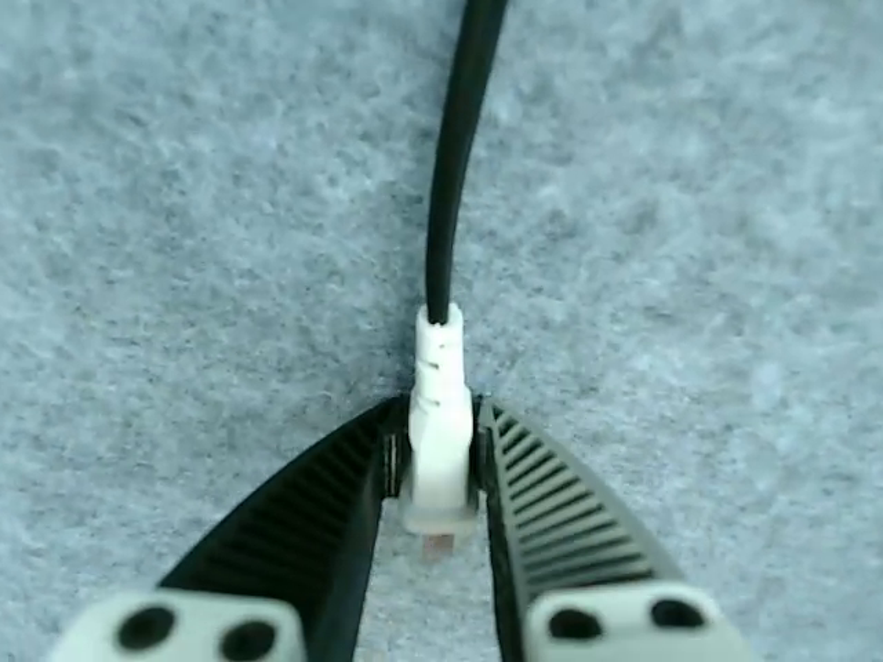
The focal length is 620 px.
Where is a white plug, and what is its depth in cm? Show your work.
Position in the image: (439, 495)
Endpoints: (409, 422), (472, 419)
Apparent size = √((472 − 409)² + (422 − 419)²) = 63 px
Actual size ≈ 1.1 cm
Distance from the camera = focal length × actual size ÷ apparent size = 620 × 1.1 ÷ 63 = 10.8 cm
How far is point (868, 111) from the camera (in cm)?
7.8
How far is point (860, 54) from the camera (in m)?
0.074
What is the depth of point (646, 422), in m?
0.118
